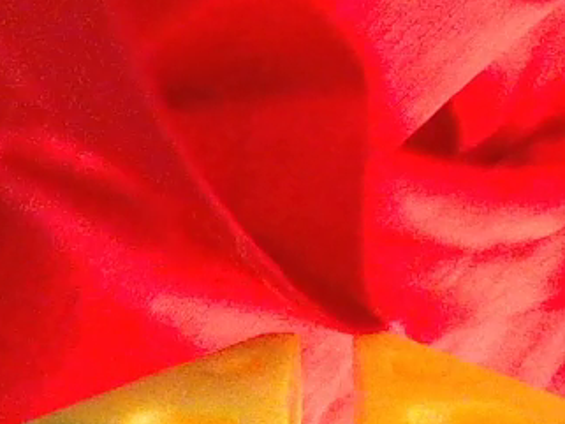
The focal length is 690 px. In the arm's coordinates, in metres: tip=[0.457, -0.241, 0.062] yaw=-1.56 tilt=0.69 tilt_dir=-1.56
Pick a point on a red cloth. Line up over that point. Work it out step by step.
Red cloth: pixel (220, 16)
Where the gripper would land: (190, 244)
Gap right in the image ≈ 0.012 m
Gap up in the image ≈ 0.037 m
Image right, in the arm's axes = (cos(yaw), sin(yaw)) = (cos(-1.56), sin(-1.56)) = (0.011, -1.000)
Image up, in the arm's axes = (-sin(yaw), cos(yaw)) = (1.000, 0.011)
Move = gap right · image right + gap up · image up = 0.012 · (0.011, -1.000) + 0.037 · (1.000, 0.011) = (0.037, -0.012) m
Goal = tip + move = (0.457, -0.241) + (0.037, -0.012) = (0.494, -0.253) m
Length of the move = √(0.037² + (-0.012)²) = 0.039 m
Lined up already (within 0.02 m)? 0.039 ≥ 0.02, so no
